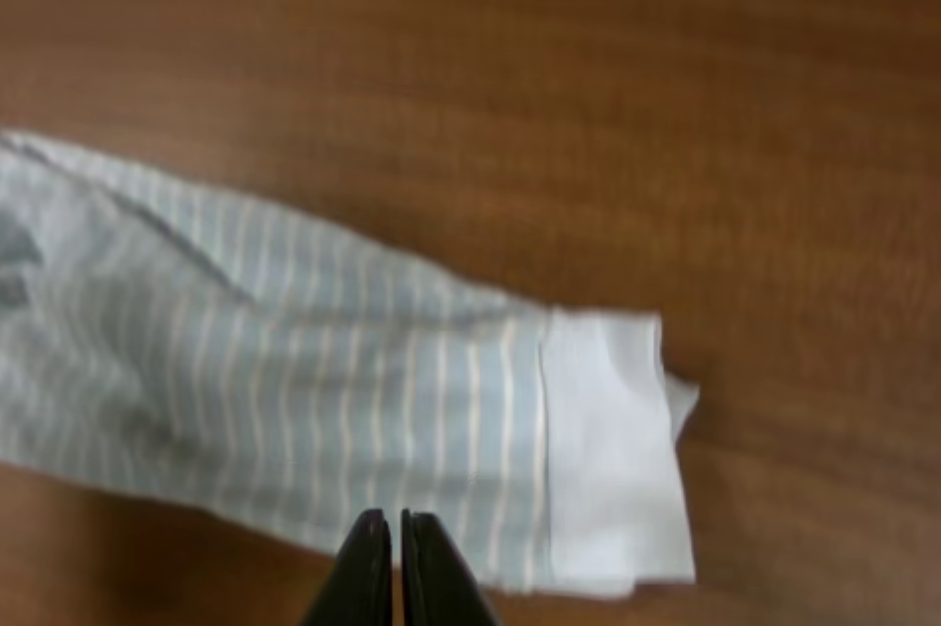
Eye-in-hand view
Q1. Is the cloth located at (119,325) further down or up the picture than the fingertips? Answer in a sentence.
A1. The cloth located at (119,325) is further up in the picture.

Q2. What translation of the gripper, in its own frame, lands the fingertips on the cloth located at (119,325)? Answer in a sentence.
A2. Using the gripper's own axes, the move from the fingertips to the cloth located at (119,325) is 104 millimeters left, 30 millimeters down and 132 millimeters forward.

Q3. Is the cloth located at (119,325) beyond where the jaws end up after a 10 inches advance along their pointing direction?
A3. No.

